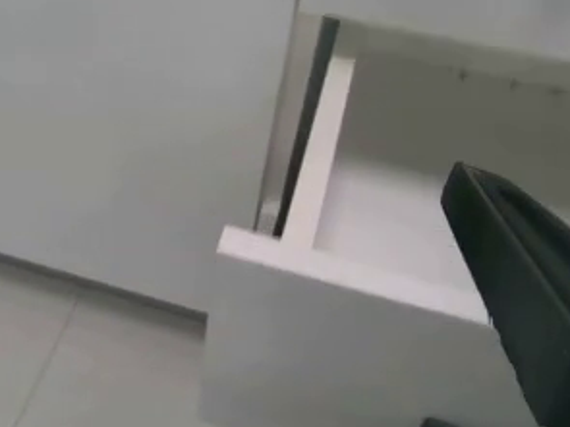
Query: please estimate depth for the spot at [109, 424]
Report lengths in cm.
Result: 73.2 cm
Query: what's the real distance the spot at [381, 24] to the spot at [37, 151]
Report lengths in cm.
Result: 34.5 cm
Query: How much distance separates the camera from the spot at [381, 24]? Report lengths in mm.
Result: 433 mm
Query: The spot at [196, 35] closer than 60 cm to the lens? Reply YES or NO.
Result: YES
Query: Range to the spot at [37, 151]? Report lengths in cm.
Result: 58.6 cm
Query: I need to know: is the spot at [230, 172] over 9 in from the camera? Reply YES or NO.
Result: YES
